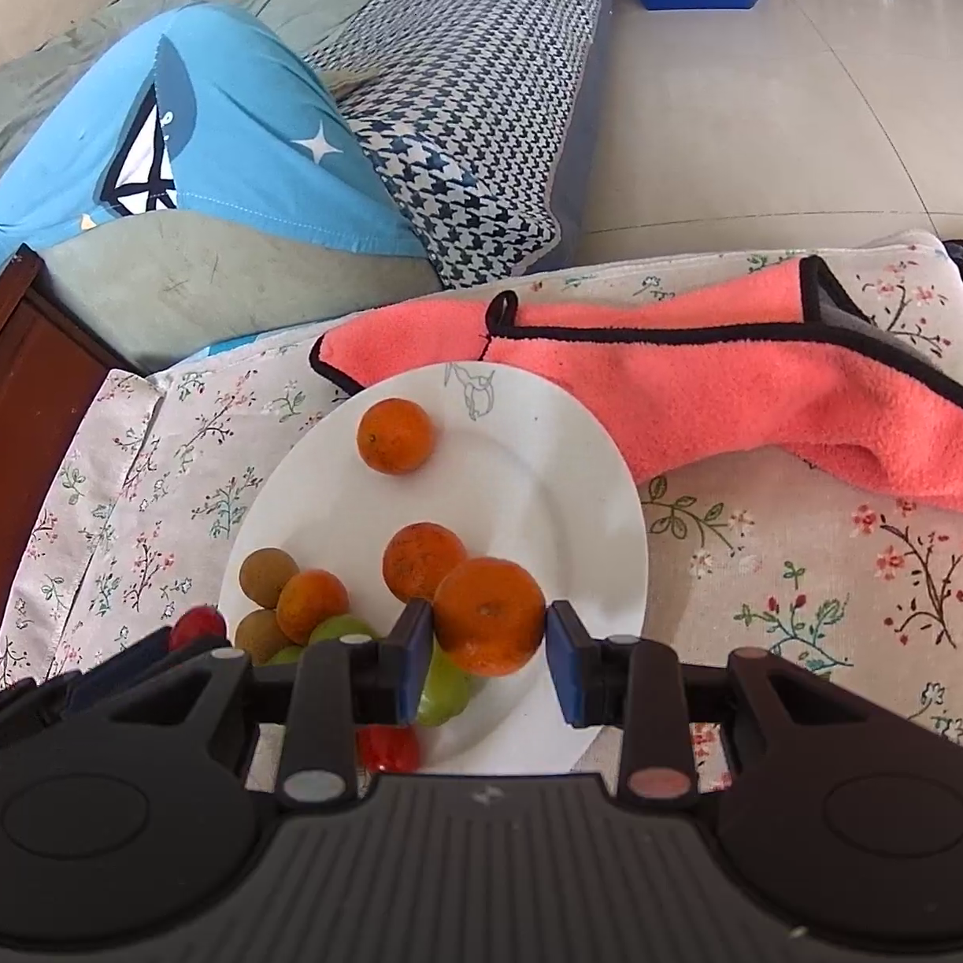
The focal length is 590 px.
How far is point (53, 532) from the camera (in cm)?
36.6
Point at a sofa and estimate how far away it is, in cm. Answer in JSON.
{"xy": [463, 105], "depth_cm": 45.0}
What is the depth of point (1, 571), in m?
0.345
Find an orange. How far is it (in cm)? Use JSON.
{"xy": [490, 616], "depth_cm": 13.5}
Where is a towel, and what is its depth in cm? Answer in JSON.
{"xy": [770, 396], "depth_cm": 17.2}
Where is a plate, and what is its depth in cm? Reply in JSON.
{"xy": [597, 498], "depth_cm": 20.2}
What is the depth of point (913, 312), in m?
0.200
